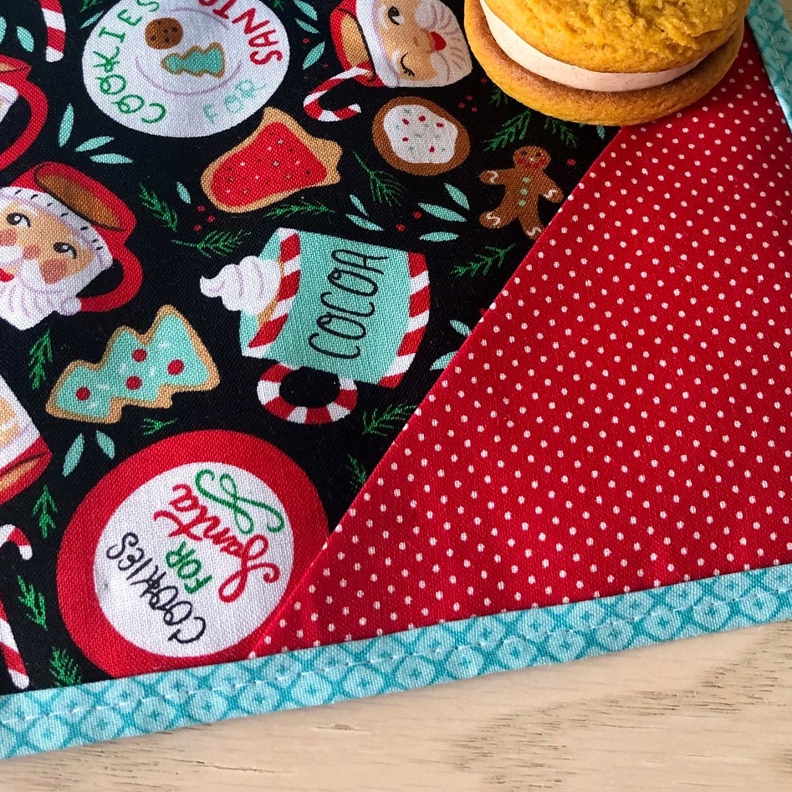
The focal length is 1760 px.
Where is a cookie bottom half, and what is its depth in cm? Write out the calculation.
Pixel: (592, 100)
Opposite edges: (475, 57), (704, 95)
Apparent span = sqrt((704 - 475)^2 + (95 - 57)^2) = 232 px
Actual span ≈ 4.5 cm
Depth = focal length * actual span / apparent span = 1760 * 4.5 / 232 = 34.1 cm
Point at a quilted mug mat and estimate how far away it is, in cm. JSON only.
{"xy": [528, 444], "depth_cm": 31.0}
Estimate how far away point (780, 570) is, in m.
0.31
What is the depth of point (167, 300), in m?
0.32
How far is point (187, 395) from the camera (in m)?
0.31
